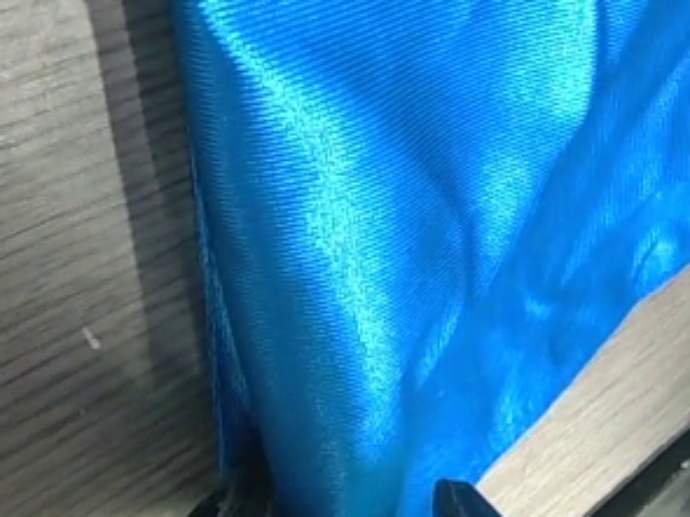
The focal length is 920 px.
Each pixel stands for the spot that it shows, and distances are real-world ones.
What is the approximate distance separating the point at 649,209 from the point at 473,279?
65 millimetres

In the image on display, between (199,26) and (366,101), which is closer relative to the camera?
(199,26)

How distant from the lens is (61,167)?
99 millimetres

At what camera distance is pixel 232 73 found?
0.101 meters

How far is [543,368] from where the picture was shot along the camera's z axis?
190 millimetres

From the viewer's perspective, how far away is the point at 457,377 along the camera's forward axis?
162mm

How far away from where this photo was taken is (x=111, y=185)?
0.104 meters

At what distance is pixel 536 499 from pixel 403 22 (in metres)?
0.180

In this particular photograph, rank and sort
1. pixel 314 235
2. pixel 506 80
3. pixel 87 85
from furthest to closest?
pixel 506 80 > pixel 314 235 > pixel 87 85

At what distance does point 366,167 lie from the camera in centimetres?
12.1

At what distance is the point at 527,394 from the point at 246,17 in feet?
0.375

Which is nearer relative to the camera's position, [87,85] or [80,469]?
[87,85]

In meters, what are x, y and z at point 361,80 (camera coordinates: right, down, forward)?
(0.002, -0.021, 0.116)

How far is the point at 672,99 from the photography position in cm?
18.5

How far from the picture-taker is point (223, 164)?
10.7 cm

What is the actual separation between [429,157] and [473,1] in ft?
0.071

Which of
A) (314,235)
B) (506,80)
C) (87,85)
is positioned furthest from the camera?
(506,80)

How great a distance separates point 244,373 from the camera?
12.8 centimetres

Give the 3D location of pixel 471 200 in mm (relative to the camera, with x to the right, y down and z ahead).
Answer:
(20, -9, 145)

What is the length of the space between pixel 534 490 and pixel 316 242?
164mm

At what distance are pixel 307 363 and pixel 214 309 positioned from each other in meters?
0.014

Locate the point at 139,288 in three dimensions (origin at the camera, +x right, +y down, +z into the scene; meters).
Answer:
(-0.025, 0.004, 0.114)

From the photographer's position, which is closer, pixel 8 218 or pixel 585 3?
pixel 8 218
